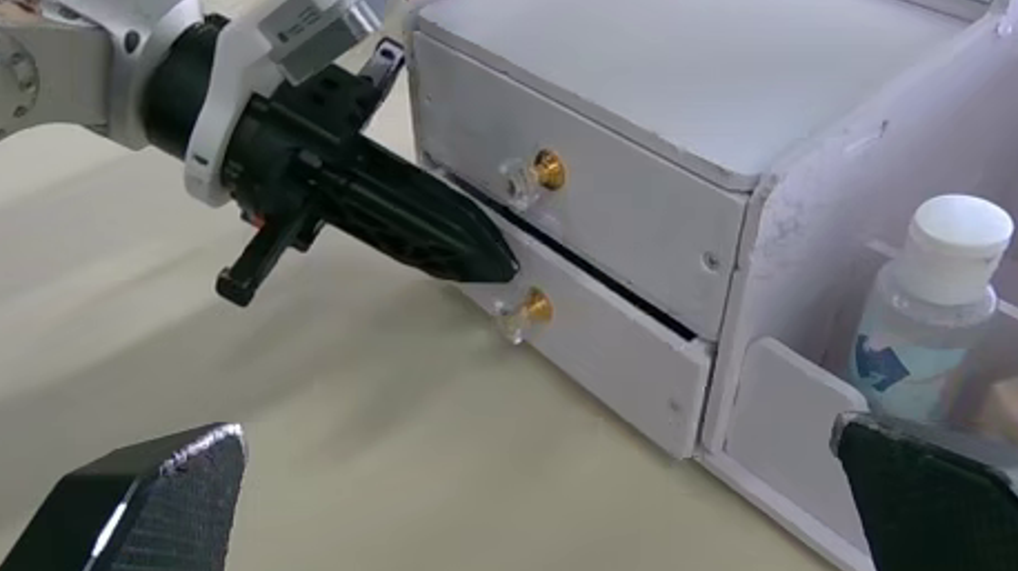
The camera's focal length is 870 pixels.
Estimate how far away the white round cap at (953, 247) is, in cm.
23.1
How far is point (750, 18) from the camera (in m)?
0.294
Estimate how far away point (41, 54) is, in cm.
27.4
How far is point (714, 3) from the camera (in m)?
0.305
